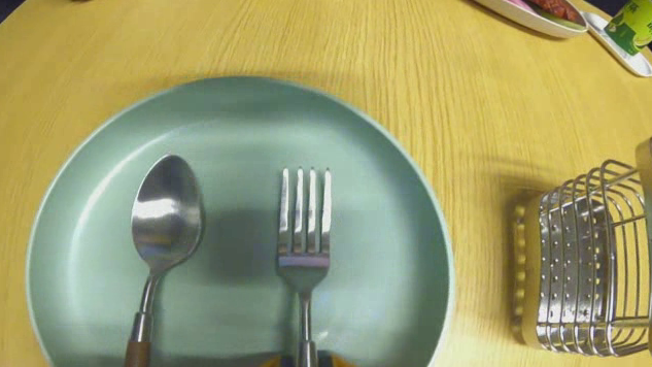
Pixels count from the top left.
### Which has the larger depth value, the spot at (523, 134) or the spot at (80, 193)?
The spot at (523, 134).

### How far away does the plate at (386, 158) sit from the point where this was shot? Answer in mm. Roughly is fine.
163 mm.

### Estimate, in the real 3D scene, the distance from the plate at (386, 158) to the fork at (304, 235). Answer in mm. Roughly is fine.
58 mm.

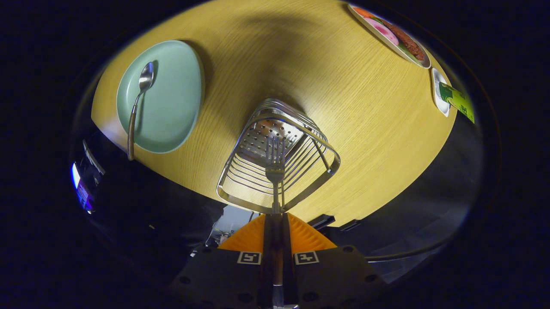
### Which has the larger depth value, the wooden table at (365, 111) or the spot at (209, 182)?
The spot at (209, 182).

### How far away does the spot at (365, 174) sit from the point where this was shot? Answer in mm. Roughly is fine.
237 mm.

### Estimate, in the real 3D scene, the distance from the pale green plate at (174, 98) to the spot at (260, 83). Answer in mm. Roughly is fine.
129 mm.

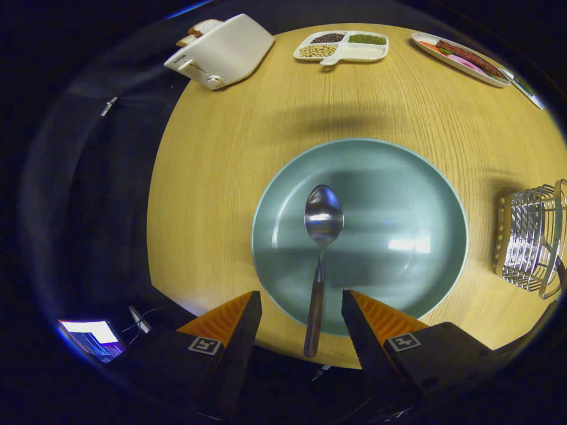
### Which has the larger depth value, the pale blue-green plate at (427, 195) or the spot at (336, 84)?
The spot at (336, 84).

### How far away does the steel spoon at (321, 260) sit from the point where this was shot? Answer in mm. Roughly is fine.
175 mm.

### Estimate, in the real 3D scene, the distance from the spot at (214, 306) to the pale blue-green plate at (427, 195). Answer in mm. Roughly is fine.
334 mm.

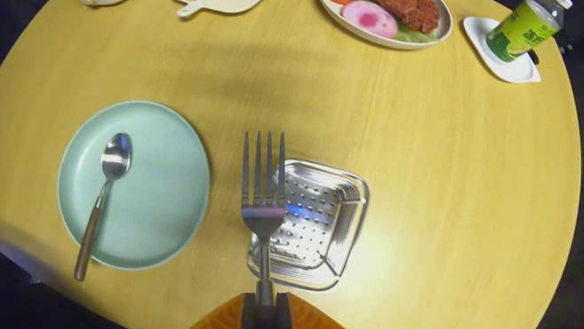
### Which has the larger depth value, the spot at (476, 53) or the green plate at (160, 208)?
The spot at (476, 53).

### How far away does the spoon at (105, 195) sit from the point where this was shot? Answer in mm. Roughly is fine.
288 mm.

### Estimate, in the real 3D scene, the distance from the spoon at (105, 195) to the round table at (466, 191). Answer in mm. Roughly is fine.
423 mm.

